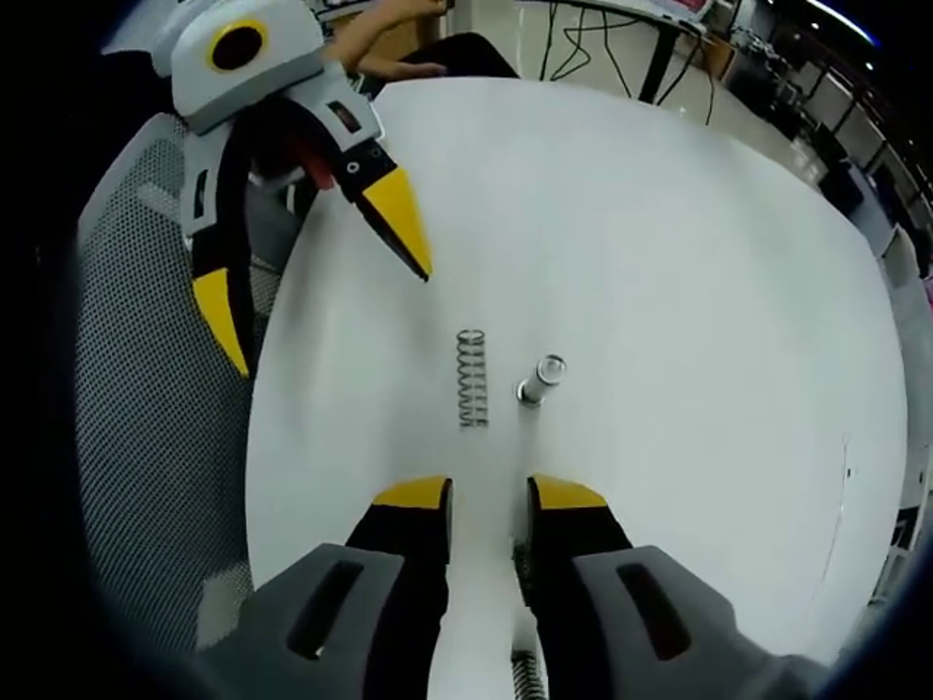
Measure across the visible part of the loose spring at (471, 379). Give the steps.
Actual span ≈ 5.5 cm
Opposite edges: (470, 330), (473, 426)
Span in pixels = √((473 - 470)² + (426 - 330)²) = 96 px
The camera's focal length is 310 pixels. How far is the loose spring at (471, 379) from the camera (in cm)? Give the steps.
Depth = focal length × actual span / span in pixels = 310 × 5.5 / 96 = 17.8 cm
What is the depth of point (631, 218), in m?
0.21
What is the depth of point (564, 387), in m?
0.17
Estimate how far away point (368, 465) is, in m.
0.16
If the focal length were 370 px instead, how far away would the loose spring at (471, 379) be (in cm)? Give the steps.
Depth = focal length × actual span / span in pixels = 370 × 5.5 / 96 = 21.2 cm
